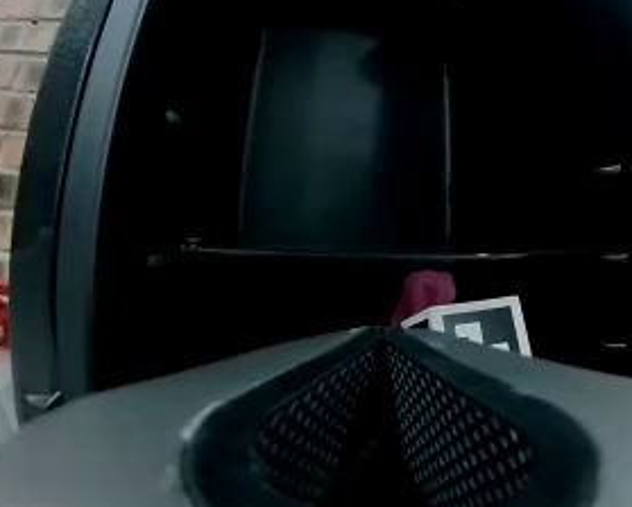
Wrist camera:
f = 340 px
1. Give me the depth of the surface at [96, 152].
approx. 10.8 cm
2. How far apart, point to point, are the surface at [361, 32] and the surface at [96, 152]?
approx. 43.7 cm
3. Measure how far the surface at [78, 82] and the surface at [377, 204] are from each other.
approx. 37.6 cm
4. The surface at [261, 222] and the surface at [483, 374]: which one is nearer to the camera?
the surface at [483, 374]
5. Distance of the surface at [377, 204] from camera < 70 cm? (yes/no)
yes
